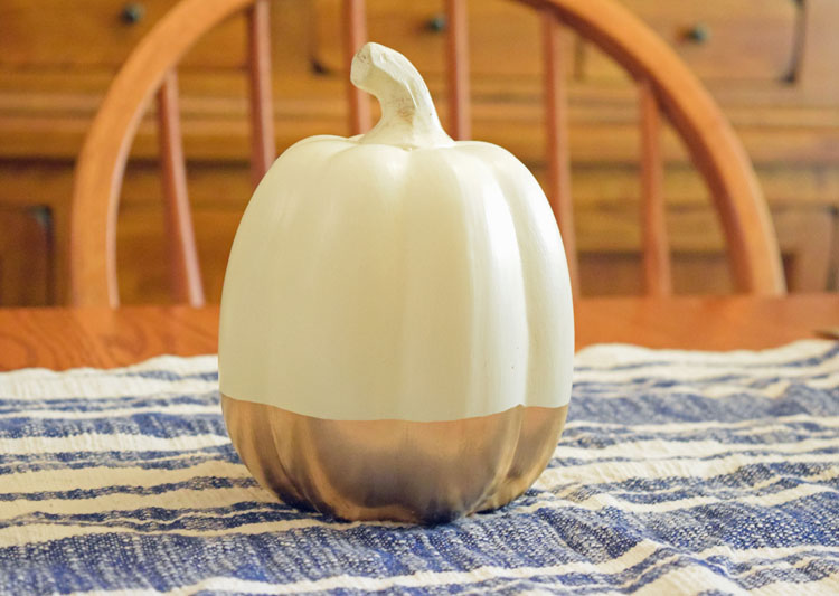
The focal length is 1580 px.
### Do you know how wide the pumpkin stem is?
roughly 1.5 inches

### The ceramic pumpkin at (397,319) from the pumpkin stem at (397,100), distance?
roughly 4.1 inches

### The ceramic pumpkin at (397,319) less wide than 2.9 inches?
no

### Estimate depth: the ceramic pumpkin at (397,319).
roughly 25.3 inches

